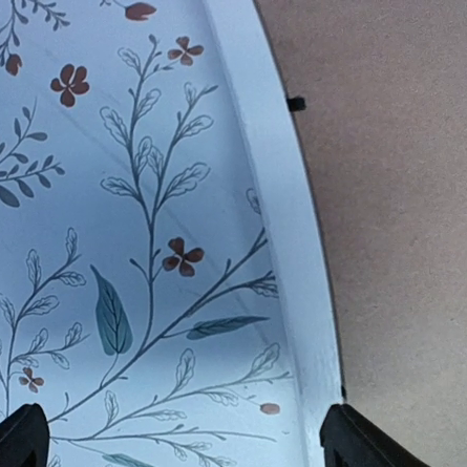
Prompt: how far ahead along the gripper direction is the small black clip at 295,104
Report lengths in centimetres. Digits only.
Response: 5.8

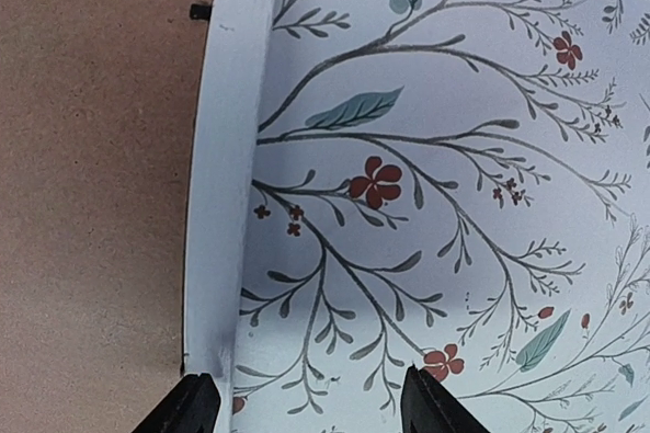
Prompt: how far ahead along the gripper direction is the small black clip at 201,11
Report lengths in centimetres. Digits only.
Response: 3.6

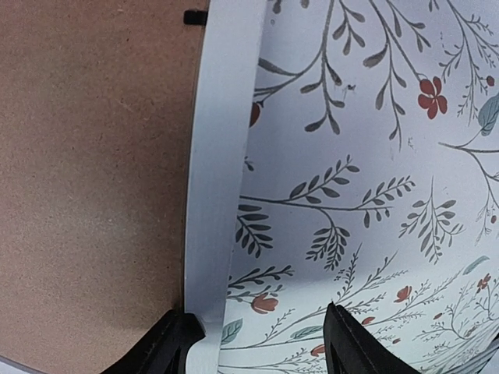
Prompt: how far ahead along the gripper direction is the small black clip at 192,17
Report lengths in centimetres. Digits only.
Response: 1.4

